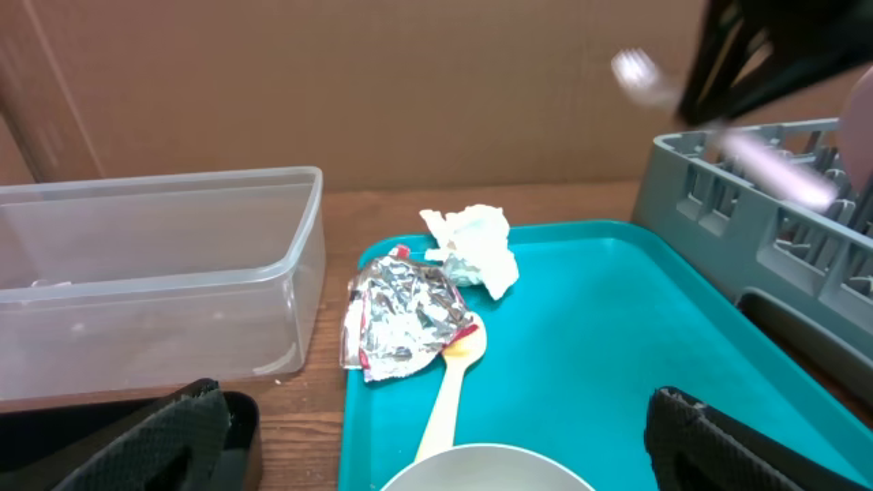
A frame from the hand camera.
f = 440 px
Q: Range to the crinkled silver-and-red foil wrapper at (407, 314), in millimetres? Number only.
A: 317
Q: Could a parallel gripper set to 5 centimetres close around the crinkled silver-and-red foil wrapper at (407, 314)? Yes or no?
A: no
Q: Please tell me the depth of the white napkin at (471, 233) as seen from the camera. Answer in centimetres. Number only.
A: 38.6
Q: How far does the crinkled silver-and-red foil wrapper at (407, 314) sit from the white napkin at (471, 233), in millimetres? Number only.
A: 104
